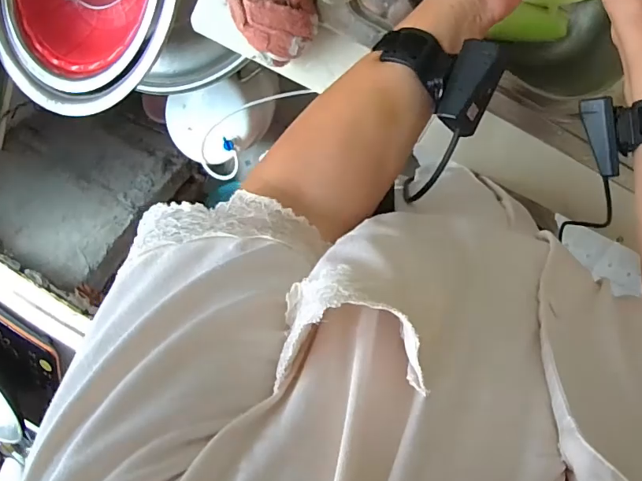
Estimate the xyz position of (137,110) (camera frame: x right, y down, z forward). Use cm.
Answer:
(-54.4, -33.4, 128.2)

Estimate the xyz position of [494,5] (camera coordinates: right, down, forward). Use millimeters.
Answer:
(139, -198, 353)

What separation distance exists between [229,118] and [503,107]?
0.661 m

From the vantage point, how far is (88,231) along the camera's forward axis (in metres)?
0.885

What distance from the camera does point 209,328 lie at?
0.200 metres

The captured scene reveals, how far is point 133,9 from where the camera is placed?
28.14 inches

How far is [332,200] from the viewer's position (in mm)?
312

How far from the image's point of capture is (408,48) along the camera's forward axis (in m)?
0.328

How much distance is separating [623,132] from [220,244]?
1.055 ft

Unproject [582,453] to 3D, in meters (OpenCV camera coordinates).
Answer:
(0.093, 0.089, 0.157)

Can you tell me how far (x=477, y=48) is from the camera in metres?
0.319

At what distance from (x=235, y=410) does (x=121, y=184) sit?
0.982 meters

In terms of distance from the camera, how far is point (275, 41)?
1.301 feet

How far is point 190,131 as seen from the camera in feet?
3.379

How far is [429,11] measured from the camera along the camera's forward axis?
1.130 feet
